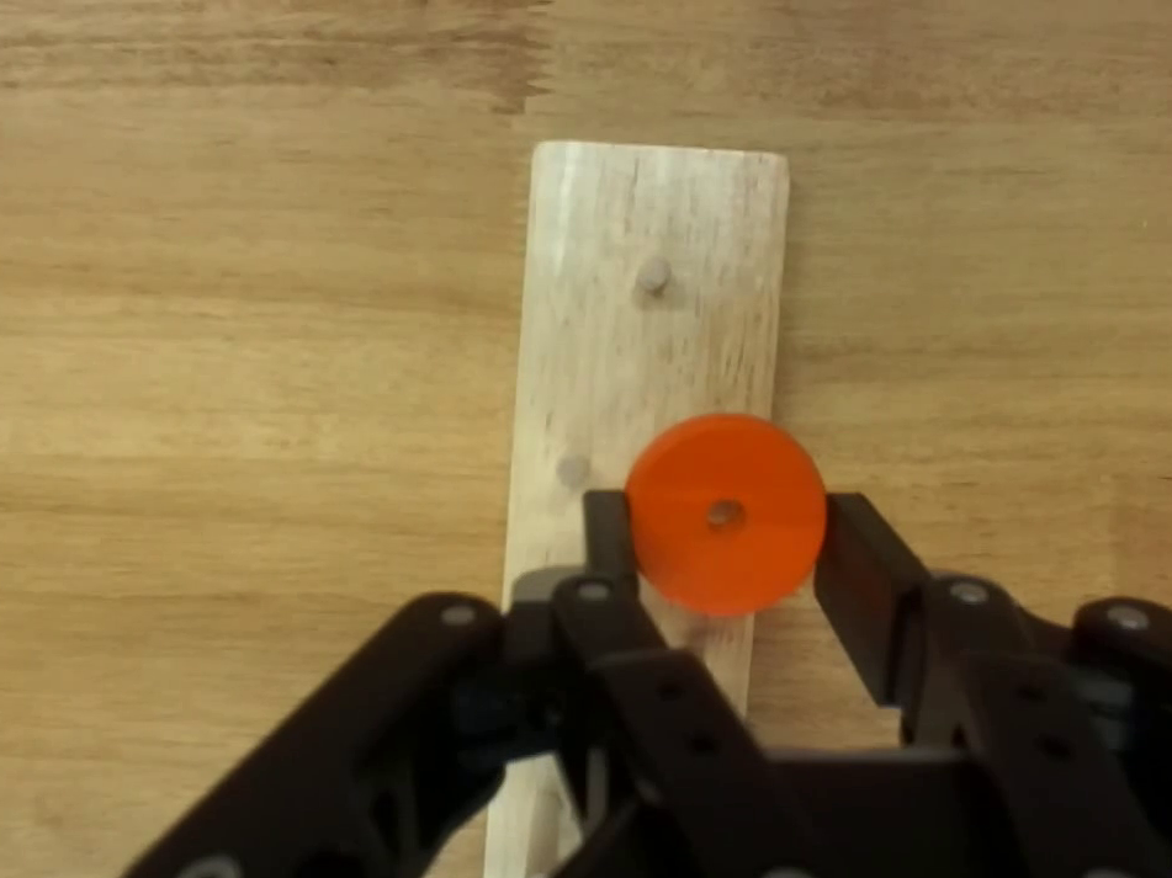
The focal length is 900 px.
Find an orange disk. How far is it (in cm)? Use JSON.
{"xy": [722, 482], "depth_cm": 15.9}
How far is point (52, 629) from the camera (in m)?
0.204
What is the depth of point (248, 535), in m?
0.203
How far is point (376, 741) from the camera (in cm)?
9.5
